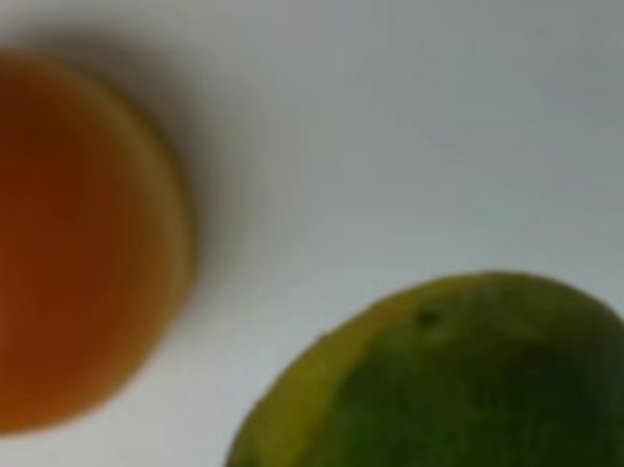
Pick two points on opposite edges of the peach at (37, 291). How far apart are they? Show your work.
Physical size ≈ 6.4 cm
Edge pixels: (37, 57), (37, 429)
Size in pixels = 429 - 57 = 372 px
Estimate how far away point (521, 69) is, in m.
0.200
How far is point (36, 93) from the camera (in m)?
0.175
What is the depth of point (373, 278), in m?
0.213
